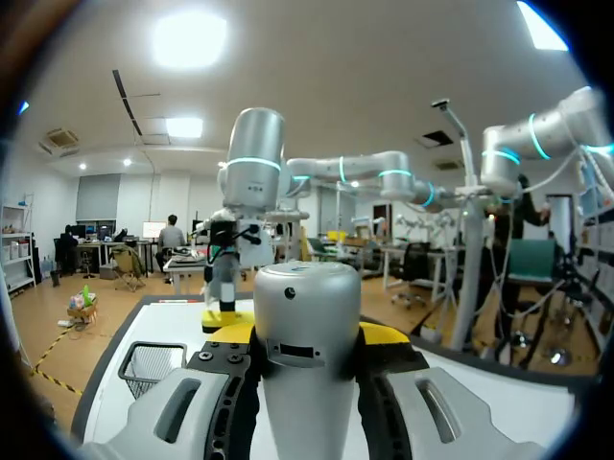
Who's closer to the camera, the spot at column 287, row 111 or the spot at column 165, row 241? spot at column 287, row 111
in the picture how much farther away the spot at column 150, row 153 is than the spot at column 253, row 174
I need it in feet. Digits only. 8.3
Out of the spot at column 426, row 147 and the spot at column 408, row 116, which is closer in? spot at column 408, row 116
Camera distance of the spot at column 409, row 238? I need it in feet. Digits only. 11.6
